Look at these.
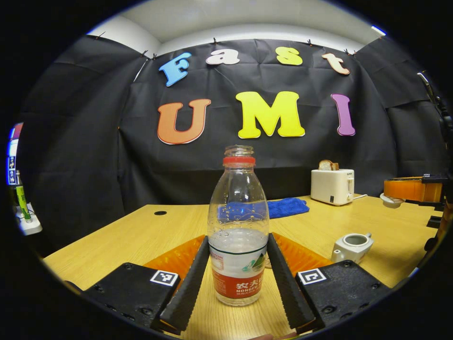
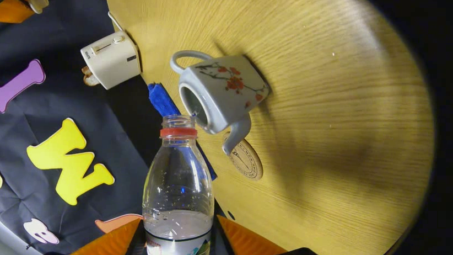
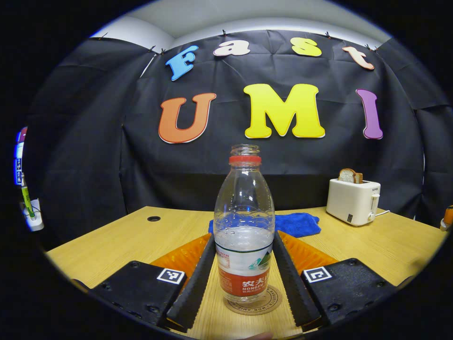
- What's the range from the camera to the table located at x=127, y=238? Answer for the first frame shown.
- 11.2 in.
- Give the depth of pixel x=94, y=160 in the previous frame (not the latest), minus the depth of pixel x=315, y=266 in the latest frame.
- 16.9 in.
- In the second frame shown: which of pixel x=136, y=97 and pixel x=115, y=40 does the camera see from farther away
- Pixel x=136, y=97.
